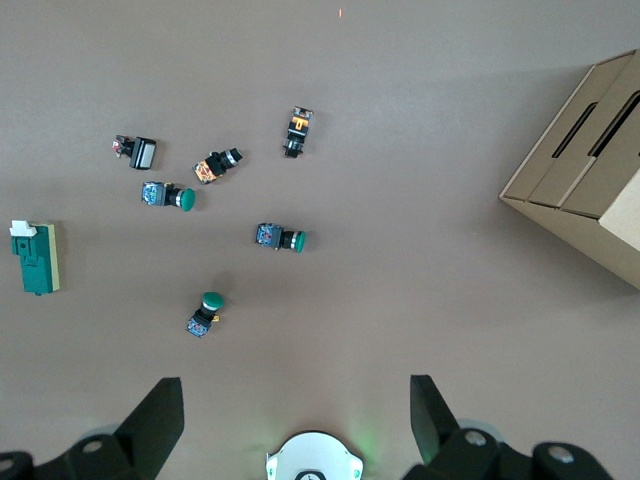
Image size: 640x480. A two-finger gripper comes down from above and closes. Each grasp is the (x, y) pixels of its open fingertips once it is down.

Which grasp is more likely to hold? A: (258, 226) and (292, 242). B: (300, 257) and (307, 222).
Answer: B

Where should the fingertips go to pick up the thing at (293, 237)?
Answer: [[278, 251], [285, 220]]

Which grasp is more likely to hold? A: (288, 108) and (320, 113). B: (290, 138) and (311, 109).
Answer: A

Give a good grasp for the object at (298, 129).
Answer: [[283, 130], [313, 137]]

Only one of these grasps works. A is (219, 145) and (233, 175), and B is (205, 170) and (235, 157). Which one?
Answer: A

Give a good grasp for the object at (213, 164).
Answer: [[210, 149], [230, 177]]

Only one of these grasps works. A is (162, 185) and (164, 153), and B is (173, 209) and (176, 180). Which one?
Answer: B

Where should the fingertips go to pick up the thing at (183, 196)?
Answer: [[170, 210], [173, 178]]

